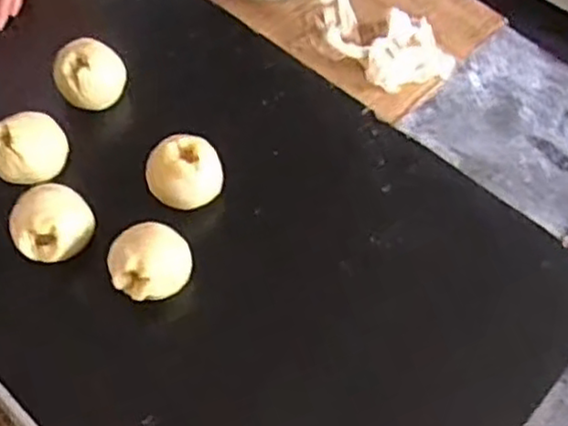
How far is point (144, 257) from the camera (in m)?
0.635
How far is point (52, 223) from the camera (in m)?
0.652
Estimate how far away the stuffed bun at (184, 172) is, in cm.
71.8
